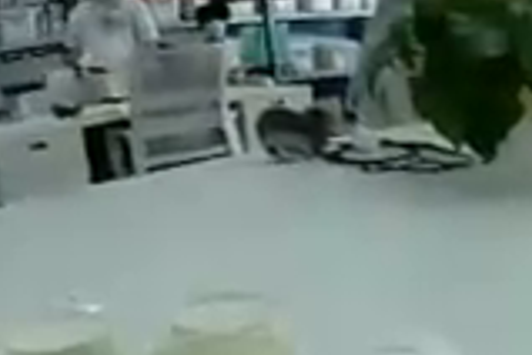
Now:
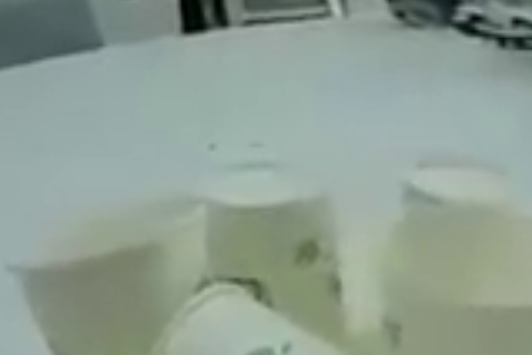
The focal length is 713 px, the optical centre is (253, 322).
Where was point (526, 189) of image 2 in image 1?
[348, 307]
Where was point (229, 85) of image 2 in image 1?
[99, 235]
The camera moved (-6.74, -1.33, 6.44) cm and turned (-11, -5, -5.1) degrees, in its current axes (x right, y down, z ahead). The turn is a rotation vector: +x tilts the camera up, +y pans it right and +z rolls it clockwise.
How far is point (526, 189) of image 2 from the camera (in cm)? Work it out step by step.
Match in image 1: (348, 307)
Lens distortion: too large to triangulate
Estimated depth ≈ 48.4 cm
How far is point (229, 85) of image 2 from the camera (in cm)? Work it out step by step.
Match in image 1: (99, 235)
Lens distortion: too large to triangulate
Estimated depth ≈ 79.9 cm
